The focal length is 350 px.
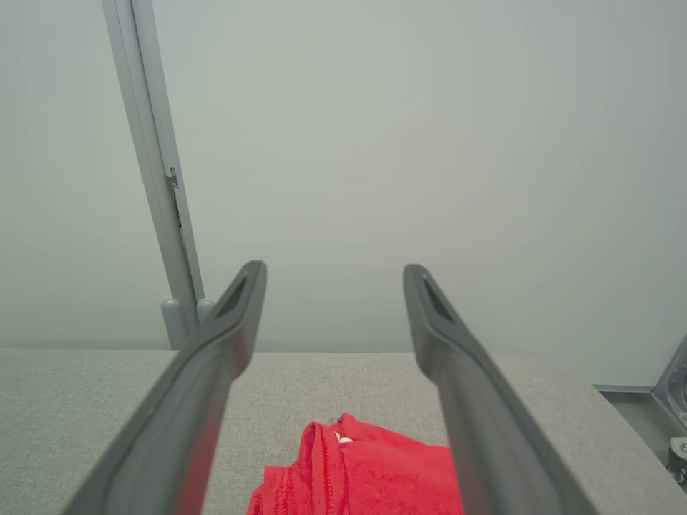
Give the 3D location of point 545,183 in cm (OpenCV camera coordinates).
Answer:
(32.5, -12.0, 56.4)

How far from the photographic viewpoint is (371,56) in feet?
1.580

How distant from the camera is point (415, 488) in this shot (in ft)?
0.741

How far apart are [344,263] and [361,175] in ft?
0.544

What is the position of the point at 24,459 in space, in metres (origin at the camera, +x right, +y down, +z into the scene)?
(-0.257, 0.164, 0.269)

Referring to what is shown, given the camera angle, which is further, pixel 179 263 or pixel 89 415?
pixel 179 263

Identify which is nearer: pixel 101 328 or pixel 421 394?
pixel 421 394

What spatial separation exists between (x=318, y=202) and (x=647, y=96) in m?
0.514

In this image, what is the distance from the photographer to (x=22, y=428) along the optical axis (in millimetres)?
296

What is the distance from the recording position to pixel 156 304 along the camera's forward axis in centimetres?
69.0

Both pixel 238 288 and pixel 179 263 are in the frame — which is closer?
pixel 238 288

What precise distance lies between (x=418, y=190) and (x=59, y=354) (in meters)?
0.538

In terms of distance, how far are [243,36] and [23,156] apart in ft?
1.364

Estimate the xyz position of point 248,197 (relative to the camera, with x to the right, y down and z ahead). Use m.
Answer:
(-0.159, -0.100, 0.585)

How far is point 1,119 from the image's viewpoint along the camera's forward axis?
520 millimetres

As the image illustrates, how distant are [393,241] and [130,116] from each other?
0.462m

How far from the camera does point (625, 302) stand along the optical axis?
26.48 inches

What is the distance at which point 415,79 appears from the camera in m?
0.494

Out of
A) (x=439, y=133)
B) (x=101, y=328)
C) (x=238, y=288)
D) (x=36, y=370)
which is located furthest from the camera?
(x=101, y=328)

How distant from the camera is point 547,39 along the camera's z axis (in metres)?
0.467

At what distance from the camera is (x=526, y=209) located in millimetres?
586

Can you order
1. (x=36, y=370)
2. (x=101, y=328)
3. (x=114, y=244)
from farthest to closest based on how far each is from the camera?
(x=101, y=328)
(x=114, y=244)
(x=36, y=370)

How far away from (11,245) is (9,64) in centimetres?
32.7
